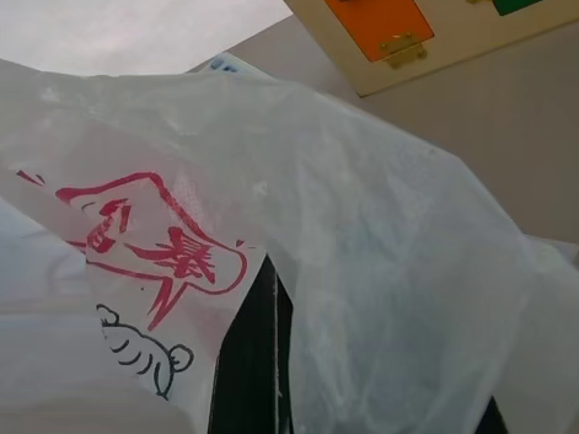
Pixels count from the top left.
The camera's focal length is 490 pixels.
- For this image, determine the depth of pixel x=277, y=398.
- Around 63 mm
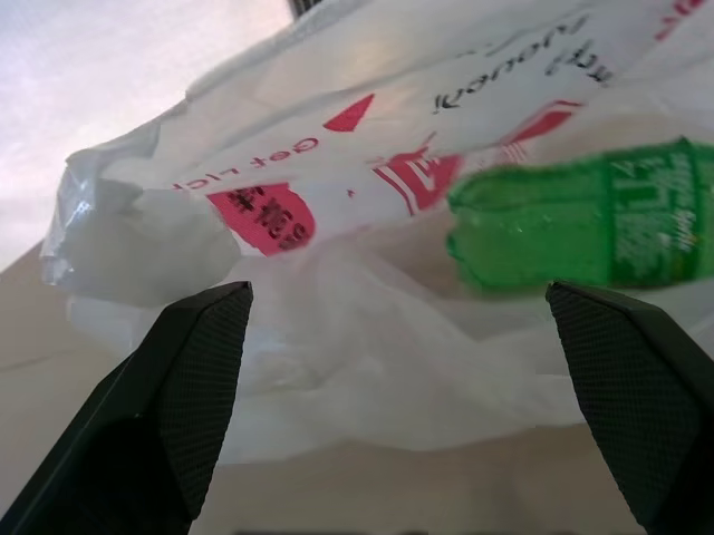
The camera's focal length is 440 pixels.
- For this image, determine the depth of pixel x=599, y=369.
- Around 83 mm
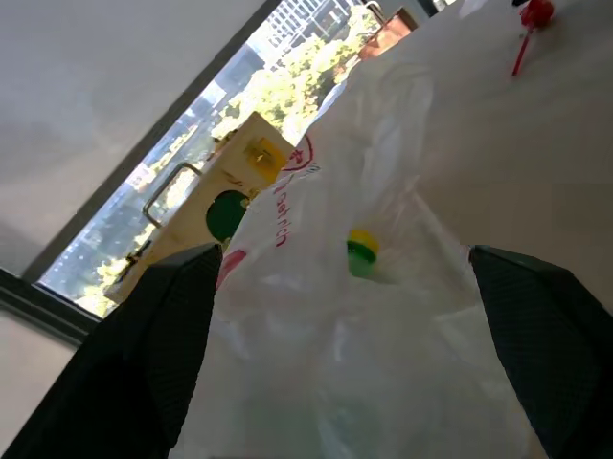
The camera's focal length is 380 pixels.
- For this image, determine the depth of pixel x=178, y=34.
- Around 761 mm
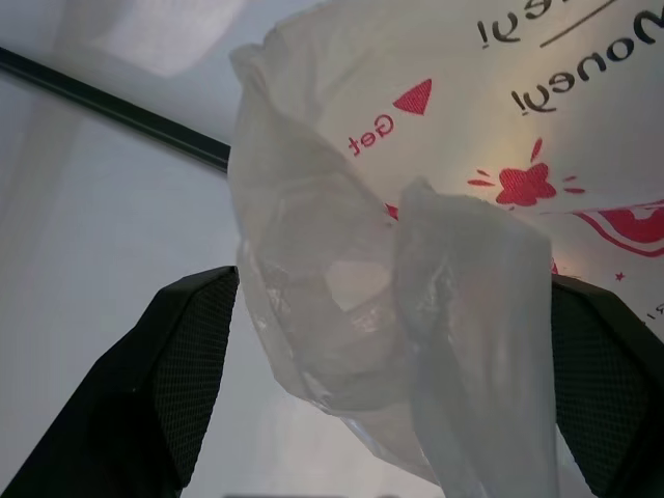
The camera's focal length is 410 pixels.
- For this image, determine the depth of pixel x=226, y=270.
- Around 100 mm
